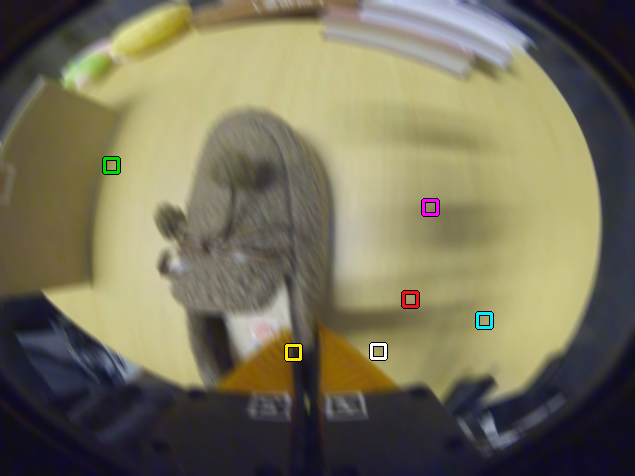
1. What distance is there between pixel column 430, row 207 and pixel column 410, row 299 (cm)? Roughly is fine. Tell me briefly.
Estimated: 9 centimeters.
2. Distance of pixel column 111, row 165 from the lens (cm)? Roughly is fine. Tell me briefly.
20 centimeters.
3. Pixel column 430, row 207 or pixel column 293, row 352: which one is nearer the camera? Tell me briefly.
Pixel column 293, row 352 is in front.
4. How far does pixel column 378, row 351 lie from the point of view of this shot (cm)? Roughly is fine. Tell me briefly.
That's 18 centimeters.
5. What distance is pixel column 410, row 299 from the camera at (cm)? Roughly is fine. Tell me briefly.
Around 18 centimeters.
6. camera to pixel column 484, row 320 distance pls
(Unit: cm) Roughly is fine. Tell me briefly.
Pixel column 484, row 320 sits about 17 centimeters away.
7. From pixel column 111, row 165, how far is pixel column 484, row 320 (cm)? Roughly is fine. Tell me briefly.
Approximately 45 centimeters.
